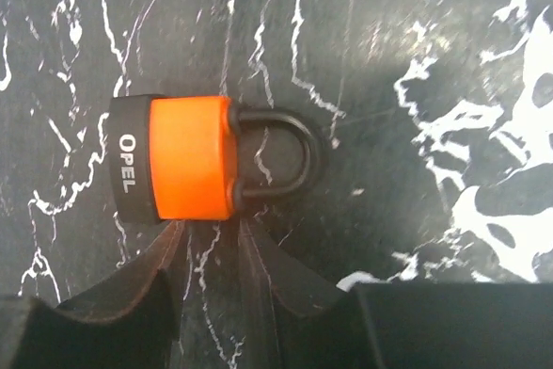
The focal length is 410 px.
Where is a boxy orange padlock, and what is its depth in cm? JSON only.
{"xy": [172, 134], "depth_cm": 13.4}
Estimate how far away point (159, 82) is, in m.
0.16
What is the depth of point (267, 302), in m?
0.08
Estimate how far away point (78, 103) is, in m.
0.17
